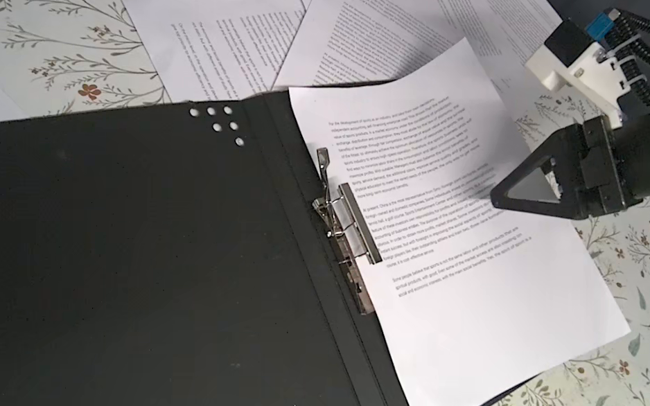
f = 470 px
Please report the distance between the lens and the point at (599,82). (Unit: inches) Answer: 14.9in
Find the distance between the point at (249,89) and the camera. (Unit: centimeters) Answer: 43.3cm
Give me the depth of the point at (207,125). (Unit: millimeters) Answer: 394mm
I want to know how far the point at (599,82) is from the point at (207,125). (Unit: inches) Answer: 12.6in
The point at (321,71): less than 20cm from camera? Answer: Nope
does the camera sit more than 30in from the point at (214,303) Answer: Nope
